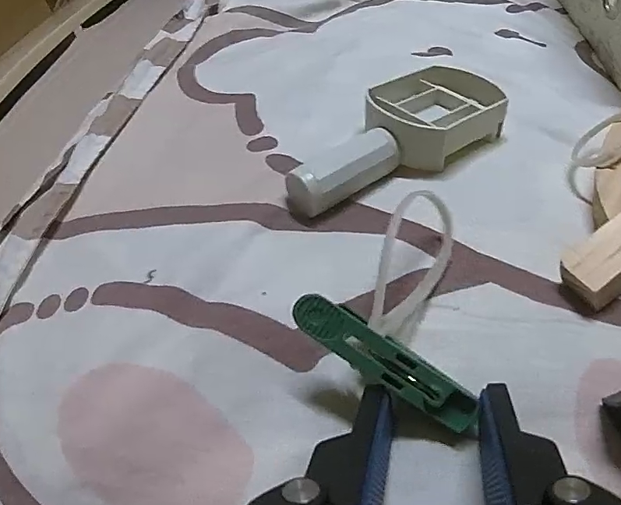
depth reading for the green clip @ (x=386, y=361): 114 mm
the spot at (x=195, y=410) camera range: 128 mm
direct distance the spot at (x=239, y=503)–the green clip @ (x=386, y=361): 52 mm
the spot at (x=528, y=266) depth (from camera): 146 mm
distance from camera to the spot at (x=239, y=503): 107 mm
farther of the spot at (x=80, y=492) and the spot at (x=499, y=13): The spot at (x=499, y=13)
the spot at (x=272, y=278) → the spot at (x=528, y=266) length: 85 mm
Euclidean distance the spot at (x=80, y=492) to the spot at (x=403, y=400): 97 mm
